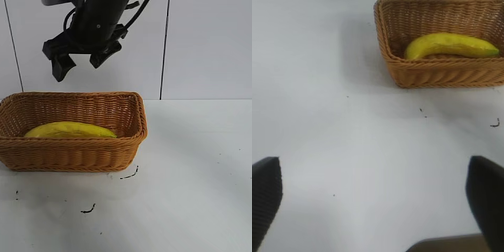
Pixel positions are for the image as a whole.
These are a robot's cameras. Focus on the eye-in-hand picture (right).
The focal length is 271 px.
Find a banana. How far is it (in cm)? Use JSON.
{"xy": [451, 45], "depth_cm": 44.4}
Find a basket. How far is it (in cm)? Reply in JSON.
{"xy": [453, 76], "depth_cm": 40.0}
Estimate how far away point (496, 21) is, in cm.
48.4
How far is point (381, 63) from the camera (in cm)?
46.8
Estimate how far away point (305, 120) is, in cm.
38.3
